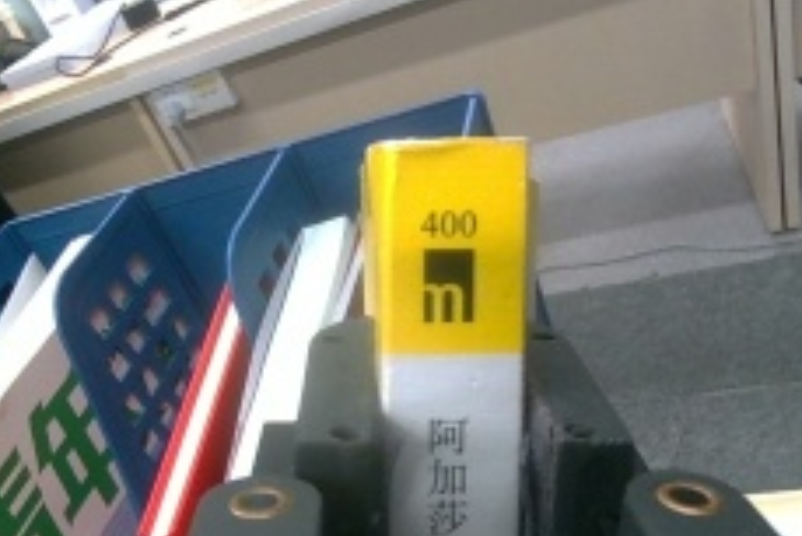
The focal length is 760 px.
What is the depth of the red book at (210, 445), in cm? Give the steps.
Real span ≈ 1.8 cm
Edges: (174, 433), (230, 453)
Span in pixels = sqrt((230 - 174)^2 + (453 - 433)^2) = 59 px
Distance = focal length * real span / span in pixels = 760 * 1.8 / 59 = 23.2 cm
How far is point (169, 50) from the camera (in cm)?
151.6
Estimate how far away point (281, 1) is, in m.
1.452
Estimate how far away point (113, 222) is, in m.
0.336
